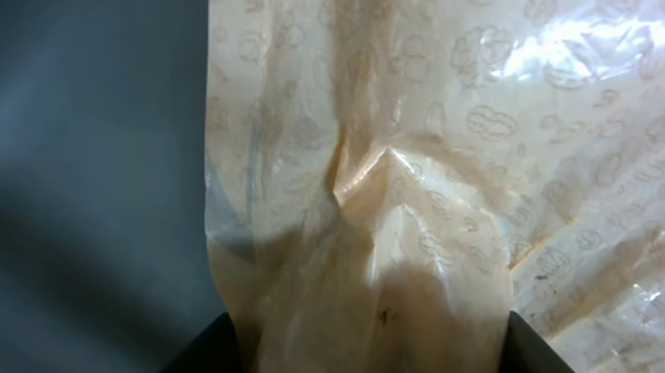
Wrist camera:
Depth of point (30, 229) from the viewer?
9.9 cm

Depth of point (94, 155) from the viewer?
9.8 cm

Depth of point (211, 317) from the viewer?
10.5 cm

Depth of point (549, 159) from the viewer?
9.7 cm

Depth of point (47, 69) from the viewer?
9.5 cm

